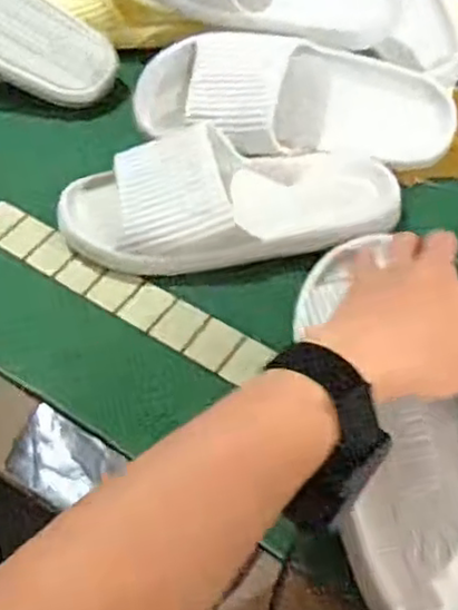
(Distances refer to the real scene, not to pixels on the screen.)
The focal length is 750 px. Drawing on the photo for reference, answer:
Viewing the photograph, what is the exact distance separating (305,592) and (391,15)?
1.558ft

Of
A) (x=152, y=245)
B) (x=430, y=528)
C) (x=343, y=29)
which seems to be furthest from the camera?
(x=343, y=29)

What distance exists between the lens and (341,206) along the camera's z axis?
2.005ft

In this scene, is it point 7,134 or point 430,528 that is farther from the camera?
point 7,134

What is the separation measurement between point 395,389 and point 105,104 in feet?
1.342

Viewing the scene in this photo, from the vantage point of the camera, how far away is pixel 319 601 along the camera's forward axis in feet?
1.360

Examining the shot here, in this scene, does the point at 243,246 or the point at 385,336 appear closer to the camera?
the point at 385,336

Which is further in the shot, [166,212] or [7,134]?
[7,134]

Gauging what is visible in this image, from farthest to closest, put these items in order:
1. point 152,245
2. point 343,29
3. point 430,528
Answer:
1. point 343,29
2. point 152,245
3. point 430,528

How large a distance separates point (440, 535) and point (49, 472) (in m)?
0.249

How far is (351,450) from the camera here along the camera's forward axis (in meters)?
0.405

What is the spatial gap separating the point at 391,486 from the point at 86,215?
310 millimetres

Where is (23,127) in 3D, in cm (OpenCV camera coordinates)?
(-18.2, -15.7, 67.3)

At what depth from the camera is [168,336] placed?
0.539 m

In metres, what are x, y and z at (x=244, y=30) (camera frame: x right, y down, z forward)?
(0.013, -0.228, 0.638)

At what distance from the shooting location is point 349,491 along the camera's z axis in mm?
402

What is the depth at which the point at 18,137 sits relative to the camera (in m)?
0.666

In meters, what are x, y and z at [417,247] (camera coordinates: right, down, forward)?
(0.121, -0.036, 0.487)

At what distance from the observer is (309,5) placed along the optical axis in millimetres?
655

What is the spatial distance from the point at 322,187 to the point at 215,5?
0.606 feet

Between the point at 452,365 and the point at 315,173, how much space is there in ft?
0.797

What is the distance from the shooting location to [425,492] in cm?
43.9

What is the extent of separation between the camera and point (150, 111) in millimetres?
632
